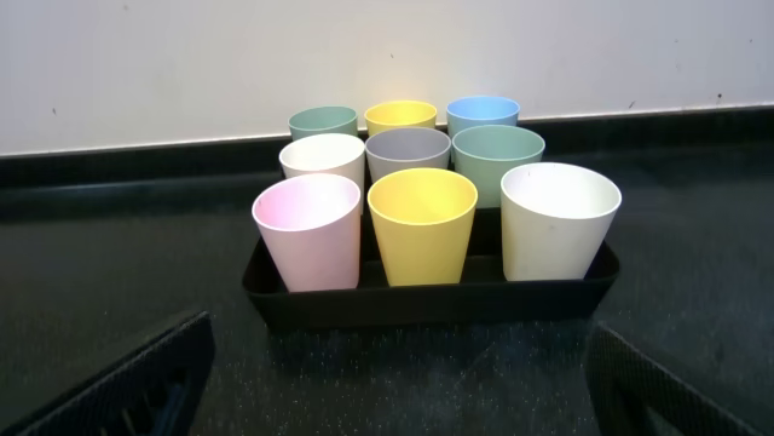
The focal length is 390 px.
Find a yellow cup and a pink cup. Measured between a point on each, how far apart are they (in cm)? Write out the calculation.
Yellow cup: pixel (423, 199), depth ≈ 29.9 cm
Pink cup: pixel (307, 207), depth ≈ 30.7 cm
Gap in the image plane ≈ 9.0 cm
Depth gap = 30.7 - 29.9 = 0.8 cm
Total distance = √(gap in the image plane² + depth gap²) = √(9.0² + 0.8²) = 9.0 cm
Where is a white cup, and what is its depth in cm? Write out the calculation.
Position in the image: (560, 198)
Edges: (560, 163), (563, 278)
Span in pixels = √((563 - 560)² + (278 - 163)²) = 115 px
Real span ≈ 8.3 cm
Depth = focal length × real span / span in pixels = 390 × 8.3 / 115 = 28.1 cm
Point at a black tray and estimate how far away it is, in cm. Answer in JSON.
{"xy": [487, 298], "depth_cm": 26.6}
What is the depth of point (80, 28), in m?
0.43
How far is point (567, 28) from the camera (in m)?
0.43
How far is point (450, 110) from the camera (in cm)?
41.2
